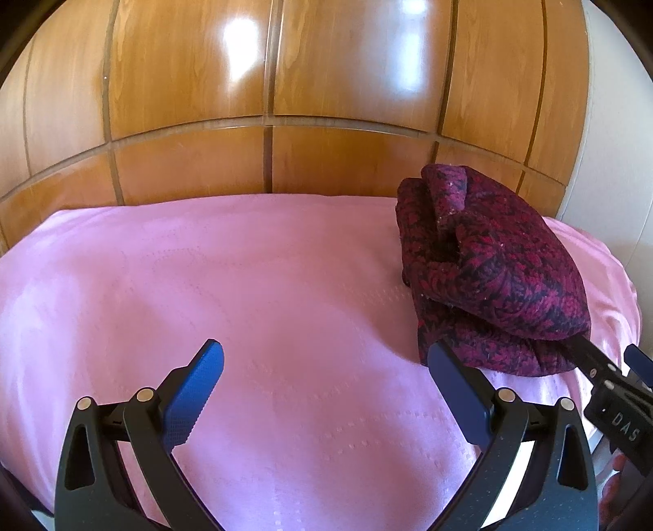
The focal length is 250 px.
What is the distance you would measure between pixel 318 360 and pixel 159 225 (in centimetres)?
35.7

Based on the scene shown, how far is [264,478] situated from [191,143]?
1.828 ft

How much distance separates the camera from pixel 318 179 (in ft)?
1.735

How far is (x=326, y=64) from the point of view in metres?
0.360

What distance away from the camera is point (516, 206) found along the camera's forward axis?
186 mm

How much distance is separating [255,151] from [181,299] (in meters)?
0.368

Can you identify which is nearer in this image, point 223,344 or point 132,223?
point 223,344

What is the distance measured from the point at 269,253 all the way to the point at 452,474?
281mm

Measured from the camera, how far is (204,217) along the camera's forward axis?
0.384 metres

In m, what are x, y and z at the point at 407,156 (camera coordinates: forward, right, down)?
(0.520, 0.193, -0.274)

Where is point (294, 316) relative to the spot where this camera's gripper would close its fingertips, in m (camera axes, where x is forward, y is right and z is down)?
(0.086, -0.026, 0.001)

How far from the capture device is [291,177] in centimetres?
51.5

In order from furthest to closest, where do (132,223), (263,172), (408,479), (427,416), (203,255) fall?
(263,172) > (132,223) > (203,255) > (427,416) > (408,479)

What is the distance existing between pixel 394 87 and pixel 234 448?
0.608 m

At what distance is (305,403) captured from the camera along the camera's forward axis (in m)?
0.155

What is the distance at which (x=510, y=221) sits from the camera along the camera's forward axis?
0.165 meters

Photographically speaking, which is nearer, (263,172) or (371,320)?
(371,320)

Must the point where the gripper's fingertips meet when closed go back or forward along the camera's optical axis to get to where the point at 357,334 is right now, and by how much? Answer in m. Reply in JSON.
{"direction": "forward", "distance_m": 0.075}

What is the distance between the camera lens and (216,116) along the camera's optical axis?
15.56 inches

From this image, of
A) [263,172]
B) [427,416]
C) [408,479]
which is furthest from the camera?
[263,172]

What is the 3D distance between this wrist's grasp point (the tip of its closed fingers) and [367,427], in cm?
7.2

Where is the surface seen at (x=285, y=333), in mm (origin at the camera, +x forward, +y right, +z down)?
(202, -32, 48)

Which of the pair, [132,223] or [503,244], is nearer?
[503,244]

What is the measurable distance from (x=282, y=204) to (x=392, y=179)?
28.0 centimetres

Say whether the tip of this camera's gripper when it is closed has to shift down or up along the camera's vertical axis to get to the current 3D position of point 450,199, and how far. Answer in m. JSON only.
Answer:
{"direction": "up", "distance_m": 0.100}

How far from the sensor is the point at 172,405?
6.3 centimetres

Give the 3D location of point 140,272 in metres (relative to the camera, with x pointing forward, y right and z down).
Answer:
(0.253, -0.229, -0.003)
